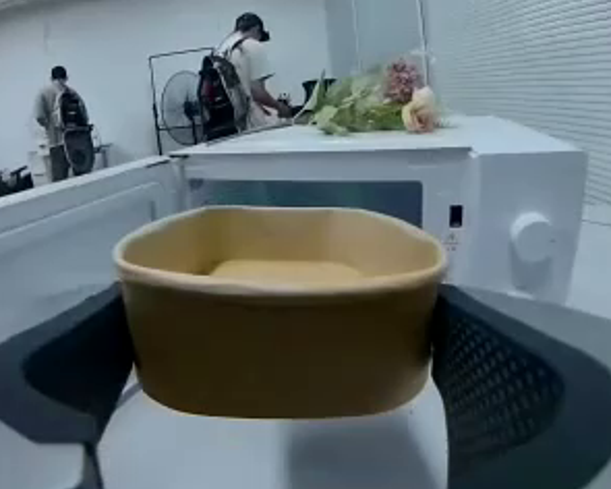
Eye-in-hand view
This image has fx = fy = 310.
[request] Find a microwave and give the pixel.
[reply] (464, 193)
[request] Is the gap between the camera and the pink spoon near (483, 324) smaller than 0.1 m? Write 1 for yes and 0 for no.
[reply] no pink spoon in view
